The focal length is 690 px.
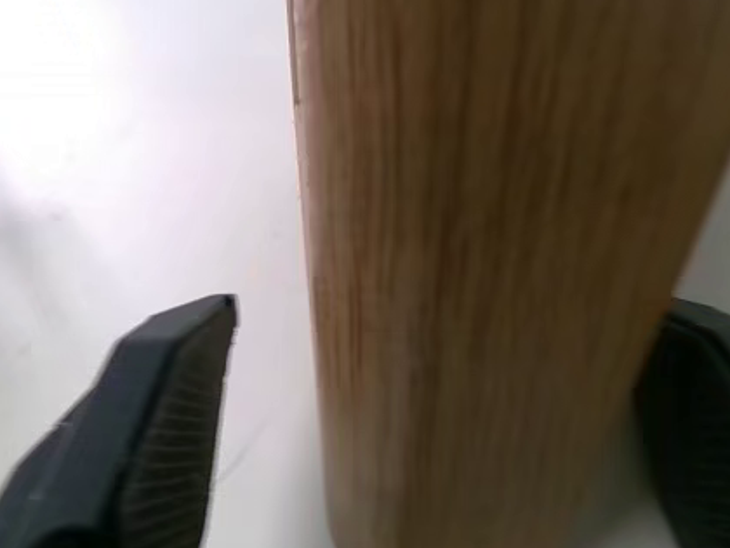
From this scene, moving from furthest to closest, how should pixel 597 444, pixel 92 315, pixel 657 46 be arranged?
pixel 92 315
pixel 597 444
pixel 657 46

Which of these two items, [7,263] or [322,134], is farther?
[7,263]

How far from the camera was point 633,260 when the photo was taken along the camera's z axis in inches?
2.40

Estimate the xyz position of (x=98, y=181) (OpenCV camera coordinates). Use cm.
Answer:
(-7.9, -2.7, 20.1)

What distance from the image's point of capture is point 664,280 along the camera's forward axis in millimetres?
63

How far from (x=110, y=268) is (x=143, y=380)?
0.368 feet

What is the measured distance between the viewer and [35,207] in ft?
0.664

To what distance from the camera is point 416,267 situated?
63 mm

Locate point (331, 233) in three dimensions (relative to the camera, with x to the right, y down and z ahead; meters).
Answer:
(-0.003, -0.004, 0.066)

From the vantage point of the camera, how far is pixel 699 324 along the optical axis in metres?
0.076

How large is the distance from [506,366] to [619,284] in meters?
0.013

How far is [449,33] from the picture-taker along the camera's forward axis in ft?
0.164

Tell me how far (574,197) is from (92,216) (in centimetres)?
16.3

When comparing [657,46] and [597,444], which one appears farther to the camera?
[597,444]

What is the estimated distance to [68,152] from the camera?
0.219m

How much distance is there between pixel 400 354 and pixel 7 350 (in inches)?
5.24

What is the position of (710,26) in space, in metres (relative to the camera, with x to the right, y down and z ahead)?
(0.027, -0.019, 0.052)

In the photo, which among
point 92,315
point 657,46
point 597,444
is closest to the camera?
point 657,46

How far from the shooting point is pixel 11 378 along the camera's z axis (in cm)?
15.9

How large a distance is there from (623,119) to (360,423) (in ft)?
0.138

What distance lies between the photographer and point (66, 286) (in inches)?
6.86

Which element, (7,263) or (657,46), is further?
(7,263)
